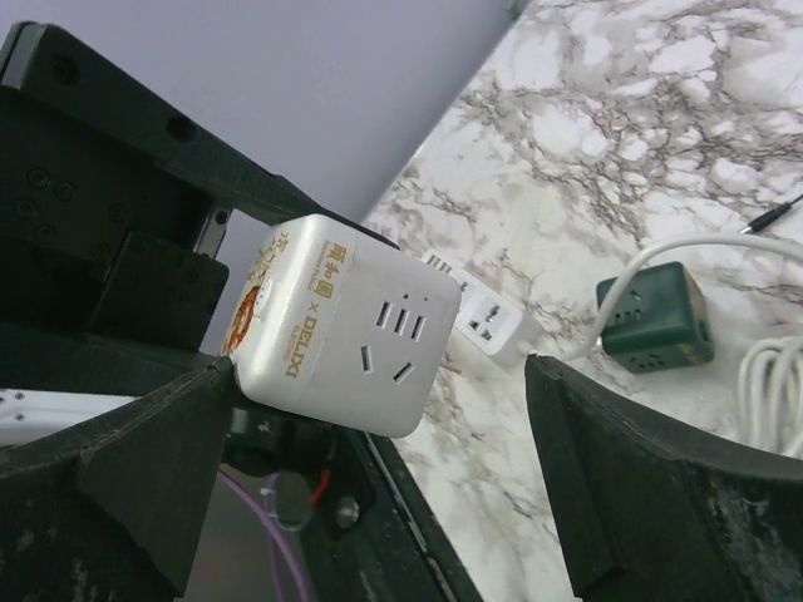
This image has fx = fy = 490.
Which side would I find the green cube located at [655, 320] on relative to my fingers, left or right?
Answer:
right
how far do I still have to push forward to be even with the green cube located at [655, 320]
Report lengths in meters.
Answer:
0.110
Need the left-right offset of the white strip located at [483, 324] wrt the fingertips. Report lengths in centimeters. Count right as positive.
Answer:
+7.6
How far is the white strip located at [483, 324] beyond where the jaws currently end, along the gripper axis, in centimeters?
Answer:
18.8
